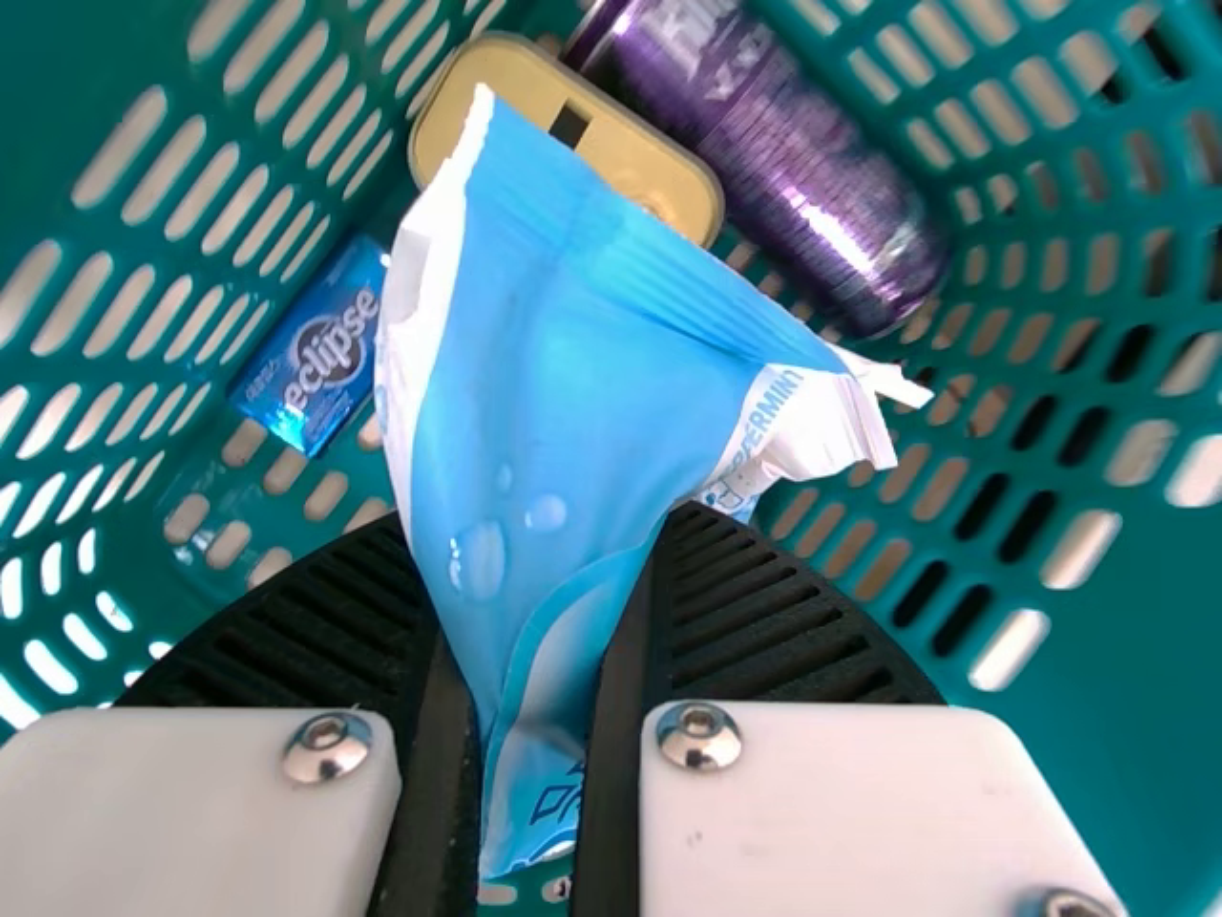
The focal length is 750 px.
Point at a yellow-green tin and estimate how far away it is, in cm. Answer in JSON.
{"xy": [575, 125], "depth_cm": 24.0}
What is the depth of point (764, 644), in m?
0.088
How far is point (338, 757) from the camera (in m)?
0.066
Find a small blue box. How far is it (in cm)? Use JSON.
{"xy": [316, 352], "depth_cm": 26.1}
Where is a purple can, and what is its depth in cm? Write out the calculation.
Location: (802, 172)
Endpoints: (724, 188), (820, 90)
Span in the image = sqrt((820 - 724)^2 + (188 - 90)^2) = 137 px
Physical span: about 4.5 cm
Depth = focal length * physical span / span in the image = 750 * 4.5 / 137 = 24.6 cm
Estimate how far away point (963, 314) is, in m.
0.292
